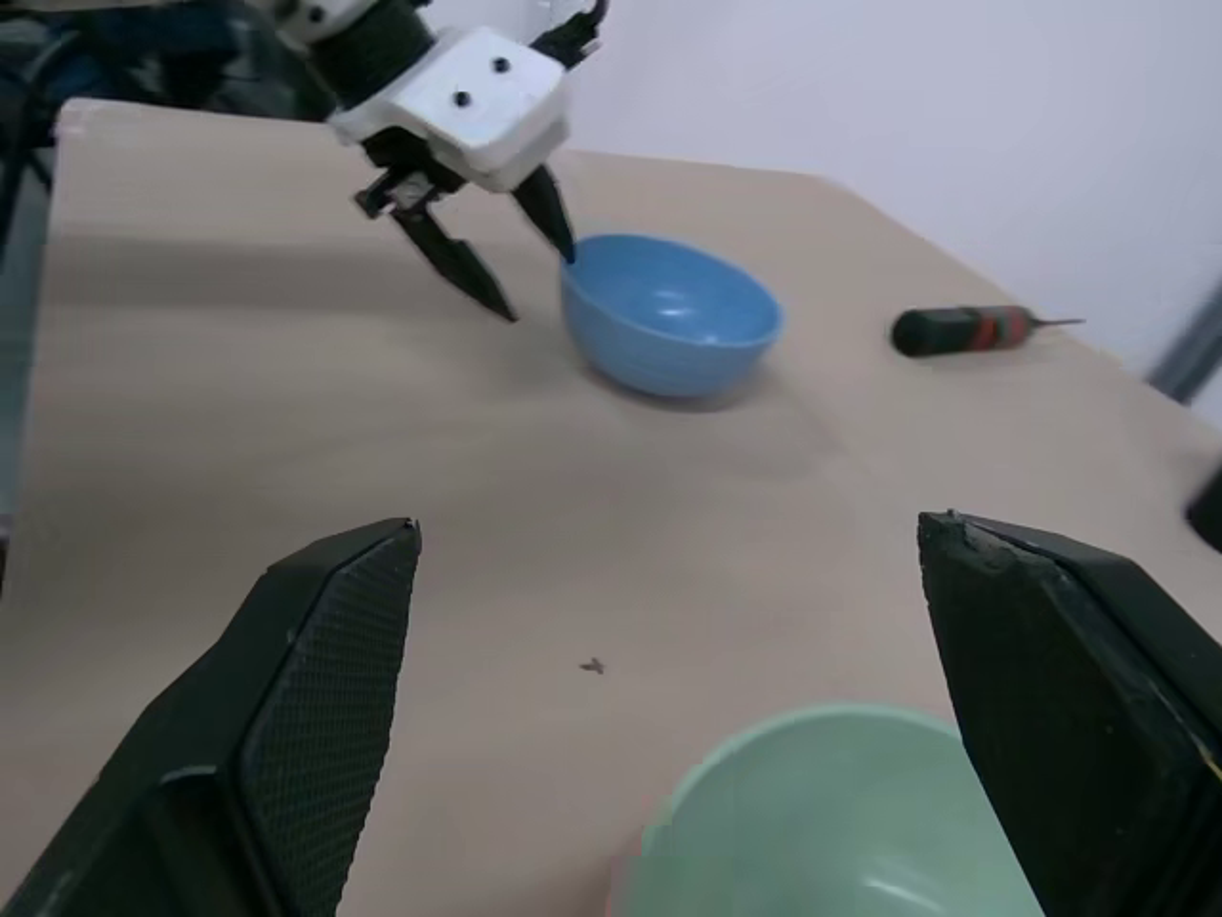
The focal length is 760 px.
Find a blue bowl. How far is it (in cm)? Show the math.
Location: (659, 348)
Opposite edges: (561, 284), (764, 352)
Span in pixels = √((764 - 561)² + (352 - 284)²) = 214 px
True span ≈ 11.1 cm
Depth = focal length · true span / span in pixels = 760 · 11.1 / 214 = 39.4 cm
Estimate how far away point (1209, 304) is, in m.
0.795
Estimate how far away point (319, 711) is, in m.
0.068
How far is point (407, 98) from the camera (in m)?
0.284
